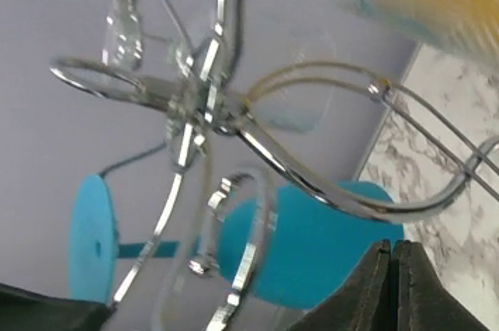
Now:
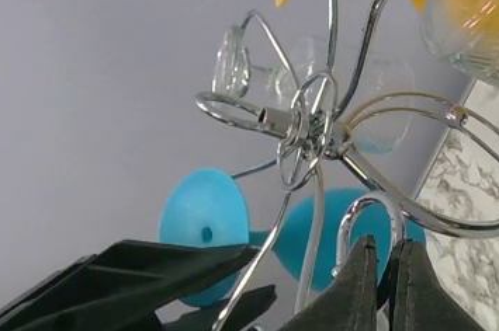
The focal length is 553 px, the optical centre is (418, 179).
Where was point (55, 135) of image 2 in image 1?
out of view
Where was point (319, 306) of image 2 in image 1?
on the gripper
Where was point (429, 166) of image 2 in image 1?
[378, 130]
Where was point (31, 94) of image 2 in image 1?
out of view
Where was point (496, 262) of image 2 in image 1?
[443, 235]
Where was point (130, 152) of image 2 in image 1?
[50, 125]
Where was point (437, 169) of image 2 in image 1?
[386, 134]
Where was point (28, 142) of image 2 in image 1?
out of view
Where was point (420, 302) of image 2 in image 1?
on the gripper
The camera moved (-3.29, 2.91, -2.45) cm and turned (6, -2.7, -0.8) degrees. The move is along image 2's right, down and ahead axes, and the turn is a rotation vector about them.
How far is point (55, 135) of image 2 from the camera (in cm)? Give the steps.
In image 1: out of view, so can't triangulate
Estimated depth: about 57.6 cm
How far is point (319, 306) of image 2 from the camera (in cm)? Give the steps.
In image 1: it moves with the camera, so can't triangulate
Estimated depth: about 9.8 cm
